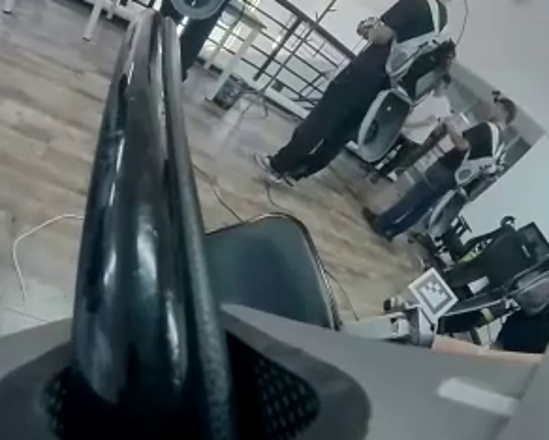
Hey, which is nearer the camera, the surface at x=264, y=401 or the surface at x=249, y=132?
surface at x=264, y=401
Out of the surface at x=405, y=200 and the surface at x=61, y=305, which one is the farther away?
surface at x=405, y=200
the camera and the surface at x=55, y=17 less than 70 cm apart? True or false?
false
